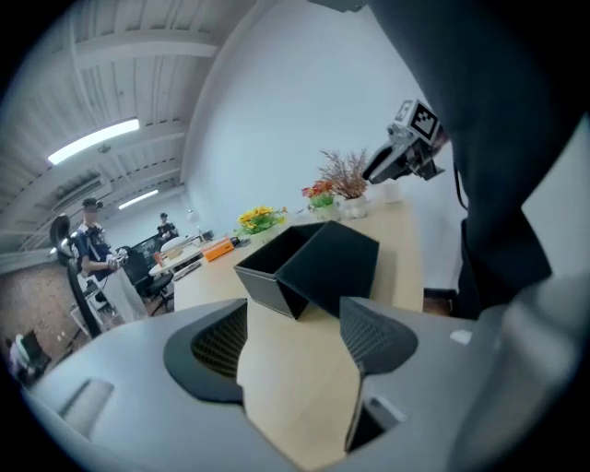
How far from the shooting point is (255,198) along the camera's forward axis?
1.65 m

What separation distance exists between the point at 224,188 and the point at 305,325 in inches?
92.75

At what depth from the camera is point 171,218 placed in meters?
4.06

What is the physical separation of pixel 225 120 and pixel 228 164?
0.59 metres

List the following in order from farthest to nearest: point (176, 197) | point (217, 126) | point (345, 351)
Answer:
point (176, 197) → point (217, 126) → point (345, 351)

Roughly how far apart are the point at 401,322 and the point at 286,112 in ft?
4.32

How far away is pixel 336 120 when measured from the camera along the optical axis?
0.73 m

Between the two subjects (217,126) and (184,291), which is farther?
(217,126)

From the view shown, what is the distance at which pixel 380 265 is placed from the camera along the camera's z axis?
9.99 inches

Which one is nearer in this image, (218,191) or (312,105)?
(312,105)

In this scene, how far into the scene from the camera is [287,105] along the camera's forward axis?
855 mm

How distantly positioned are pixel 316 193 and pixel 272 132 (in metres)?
0.93

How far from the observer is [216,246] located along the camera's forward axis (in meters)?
0.68

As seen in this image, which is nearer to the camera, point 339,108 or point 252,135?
point 339,108

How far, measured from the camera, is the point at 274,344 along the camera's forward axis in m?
0.17

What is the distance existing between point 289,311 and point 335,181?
50.5 centimetres

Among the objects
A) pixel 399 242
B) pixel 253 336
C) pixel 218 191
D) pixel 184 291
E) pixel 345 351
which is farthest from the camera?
pixel 218 191

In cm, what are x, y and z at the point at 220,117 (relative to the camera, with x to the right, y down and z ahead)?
(-95.8, -151.7, 137.3)

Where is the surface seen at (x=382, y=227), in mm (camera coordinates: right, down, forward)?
(274, -19, 391)

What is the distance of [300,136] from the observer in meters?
0.94

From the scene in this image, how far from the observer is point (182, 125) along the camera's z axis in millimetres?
1896

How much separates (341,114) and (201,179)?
9.945ft

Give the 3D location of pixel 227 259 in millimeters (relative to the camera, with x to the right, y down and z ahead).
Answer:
(-316, 124, 613)
